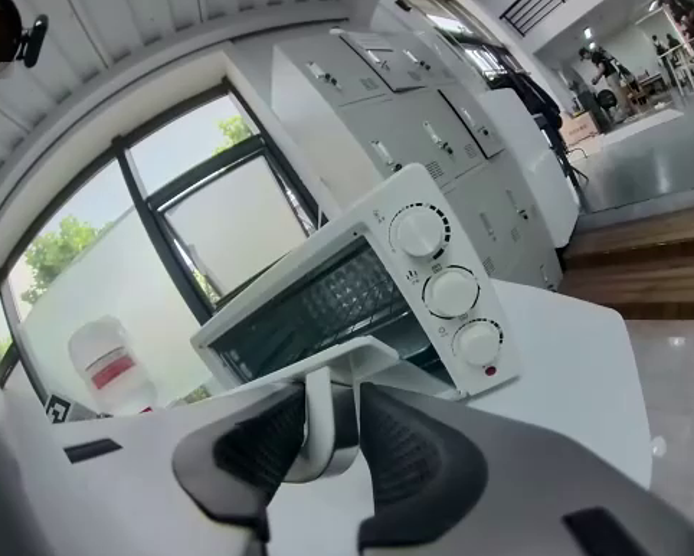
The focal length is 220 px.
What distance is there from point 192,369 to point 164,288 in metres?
0.532

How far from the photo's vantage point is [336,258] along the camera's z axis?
0.242 m

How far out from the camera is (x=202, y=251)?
124.8cm

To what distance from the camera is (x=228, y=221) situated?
4.258ft

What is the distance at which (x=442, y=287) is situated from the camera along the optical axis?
0.631 feet

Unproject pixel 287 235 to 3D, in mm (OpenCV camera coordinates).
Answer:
(-406, -290, 1433)

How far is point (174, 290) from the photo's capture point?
1095mm

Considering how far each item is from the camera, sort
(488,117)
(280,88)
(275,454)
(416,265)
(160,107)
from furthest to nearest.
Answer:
(160,107), (488,117), (280,88), (416,265), (275,454)

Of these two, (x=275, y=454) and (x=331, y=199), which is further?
(x=331, y=199)

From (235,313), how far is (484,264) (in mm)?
909

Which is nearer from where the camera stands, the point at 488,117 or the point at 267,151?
the point at 488,117

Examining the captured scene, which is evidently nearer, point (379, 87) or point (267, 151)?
point (379, 87)

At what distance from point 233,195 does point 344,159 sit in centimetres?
91.0

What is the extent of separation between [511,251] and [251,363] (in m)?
1.113

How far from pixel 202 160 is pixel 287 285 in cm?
156.2

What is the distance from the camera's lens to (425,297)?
8.12 inches

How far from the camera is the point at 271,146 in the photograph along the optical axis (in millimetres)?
1259

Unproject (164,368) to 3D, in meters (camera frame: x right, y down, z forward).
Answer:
(-1.138, 0.578, 1.058)

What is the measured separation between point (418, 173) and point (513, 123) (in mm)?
1479

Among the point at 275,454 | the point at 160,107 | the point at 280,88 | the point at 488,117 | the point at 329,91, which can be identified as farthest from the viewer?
the point at 160,107

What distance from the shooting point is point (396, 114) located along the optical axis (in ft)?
2.431

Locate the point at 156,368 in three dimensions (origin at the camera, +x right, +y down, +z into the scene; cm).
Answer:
(-119.7, 58.1, 103.7)

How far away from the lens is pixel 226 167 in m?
1.229
